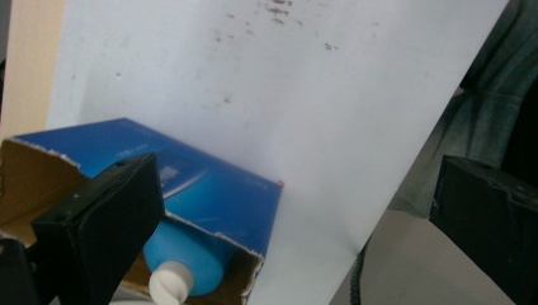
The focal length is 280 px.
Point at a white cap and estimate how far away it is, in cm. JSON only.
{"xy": [170, 280], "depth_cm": 21.1}
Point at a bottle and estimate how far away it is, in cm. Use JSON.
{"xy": [187, 256], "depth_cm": 23.2}
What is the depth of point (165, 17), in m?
0.35
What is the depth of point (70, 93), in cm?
39.2
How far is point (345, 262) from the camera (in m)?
0.41
